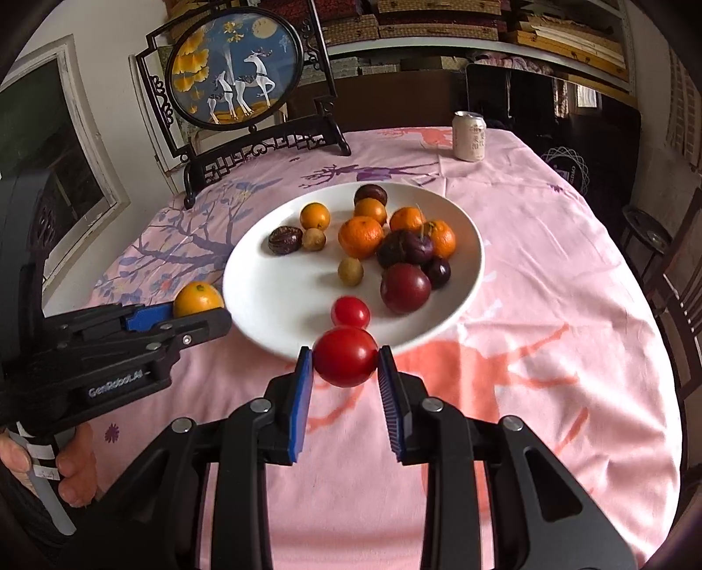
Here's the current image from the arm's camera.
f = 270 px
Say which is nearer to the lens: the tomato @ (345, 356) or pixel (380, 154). tomato @ (345, 356)
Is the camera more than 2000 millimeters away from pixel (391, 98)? No.
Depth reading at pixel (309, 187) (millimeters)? 421
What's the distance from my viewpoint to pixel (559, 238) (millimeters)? 244
